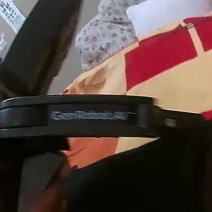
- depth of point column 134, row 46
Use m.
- 0.567 m
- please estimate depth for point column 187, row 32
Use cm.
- 31.3 cm
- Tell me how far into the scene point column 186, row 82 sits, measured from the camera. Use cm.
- 24.8 cm
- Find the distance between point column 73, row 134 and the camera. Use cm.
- 9.5 cm
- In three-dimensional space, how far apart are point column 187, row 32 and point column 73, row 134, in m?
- 0.293 m
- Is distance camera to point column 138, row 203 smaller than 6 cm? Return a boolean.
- False
